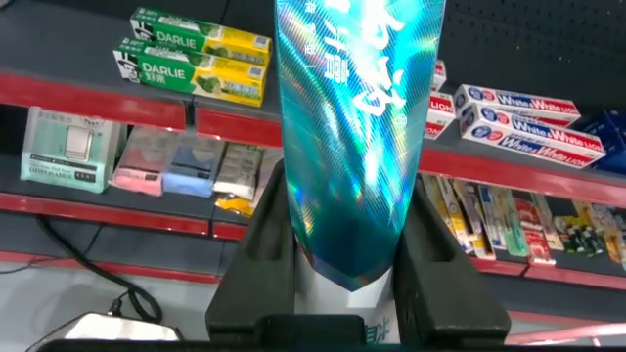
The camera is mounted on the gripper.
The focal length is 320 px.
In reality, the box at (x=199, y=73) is 53 millimetres wide.
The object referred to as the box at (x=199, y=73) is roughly 190 millimetres long.
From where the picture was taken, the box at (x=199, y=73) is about 417 millimetres away.
